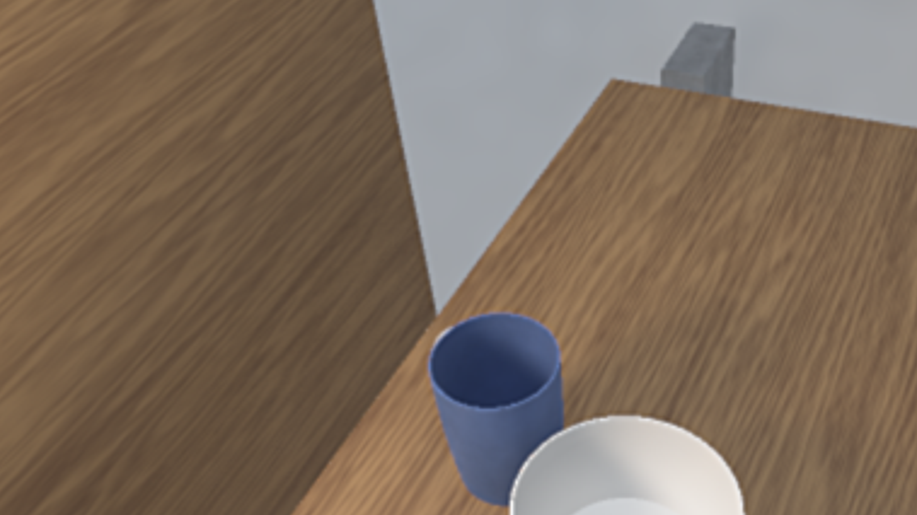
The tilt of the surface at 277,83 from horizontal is 90 degrees.
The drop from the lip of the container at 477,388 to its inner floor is 0.127 metres.
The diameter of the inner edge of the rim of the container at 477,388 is 0.100 metres.
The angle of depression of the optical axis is 40 degrees.
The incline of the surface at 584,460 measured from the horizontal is 79 degrees.
